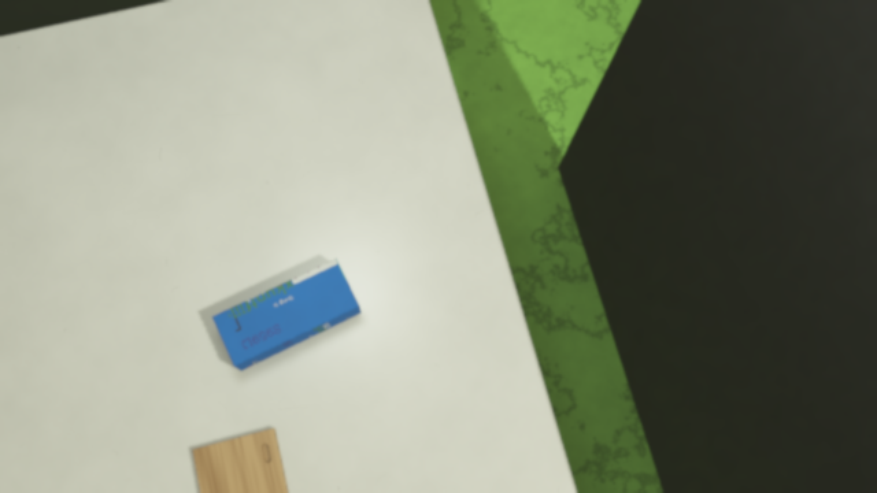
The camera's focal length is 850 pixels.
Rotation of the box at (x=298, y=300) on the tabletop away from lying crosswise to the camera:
27°
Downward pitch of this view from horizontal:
75°
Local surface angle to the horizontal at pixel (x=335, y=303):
0°
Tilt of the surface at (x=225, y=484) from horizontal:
0°
